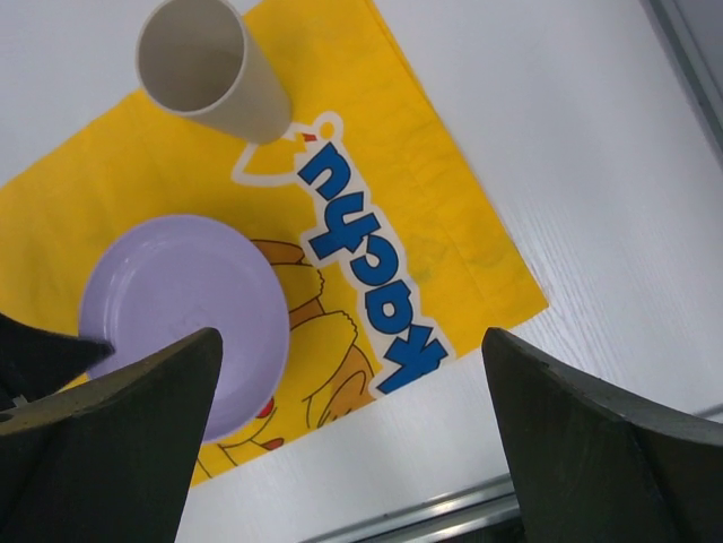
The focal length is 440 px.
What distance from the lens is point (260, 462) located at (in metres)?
0.437

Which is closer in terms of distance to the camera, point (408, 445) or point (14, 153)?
point (408, 445)

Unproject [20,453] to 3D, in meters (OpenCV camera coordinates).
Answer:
(-0.047, 0.025, 0.061)

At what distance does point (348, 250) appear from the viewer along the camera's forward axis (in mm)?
416

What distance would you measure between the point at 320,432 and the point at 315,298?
130 millimetres

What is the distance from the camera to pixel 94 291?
43.6cm

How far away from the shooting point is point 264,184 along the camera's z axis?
43.1cm

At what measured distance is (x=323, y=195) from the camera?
42.0cm

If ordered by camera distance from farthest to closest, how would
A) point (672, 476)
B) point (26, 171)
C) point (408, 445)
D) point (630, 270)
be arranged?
1. point (26, 171)
2. point (408, 445)
3. point (630, 270)
4. point (672, 476)

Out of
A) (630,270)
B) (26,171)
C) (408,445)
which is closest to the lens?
(630,270)

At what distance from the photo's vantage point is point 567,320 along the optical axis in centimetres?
38.1

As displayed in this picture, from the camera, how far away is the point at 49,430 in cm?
6.7

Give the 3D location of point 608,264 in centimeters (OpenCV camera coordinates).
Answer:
(21.0, -1.0, 37.4)

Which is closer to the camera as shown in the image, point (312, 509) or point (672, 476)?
point (672, 476)

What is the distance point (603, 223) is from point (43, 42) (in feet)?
1.981

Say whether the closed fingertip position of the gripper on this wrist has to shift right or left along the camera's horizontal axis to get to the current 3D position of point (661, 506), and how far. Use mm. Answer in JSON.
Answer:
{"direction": "right", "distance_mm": 47}

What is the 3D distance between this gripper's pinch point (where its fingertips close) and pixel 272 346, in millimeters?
269

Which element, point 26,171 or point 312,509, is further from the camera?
point 26,171

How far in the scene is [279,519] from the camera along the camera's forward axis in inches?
17.13

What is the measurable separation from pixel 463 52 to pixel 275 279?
0.266 m

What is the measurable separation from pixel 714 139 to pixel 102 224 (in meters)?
0.579

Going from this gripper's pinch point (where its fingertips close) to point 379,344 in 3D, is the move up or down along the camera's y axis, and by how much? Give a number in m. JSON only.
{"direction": "down", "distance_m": 0.044}

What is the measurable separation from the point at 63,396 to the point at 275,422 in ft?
1.211

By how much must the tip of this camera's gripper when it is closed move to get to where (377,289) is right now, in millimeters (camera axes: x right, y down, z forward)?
(19, -8, 262)

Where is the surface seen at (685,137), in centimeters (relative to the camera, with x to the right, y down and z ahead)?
(26.9, -11.5, 36.4)

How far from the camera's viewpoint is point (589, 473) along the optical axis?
0.083 meters

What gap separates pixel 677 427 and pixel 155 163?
48.5 centimetres
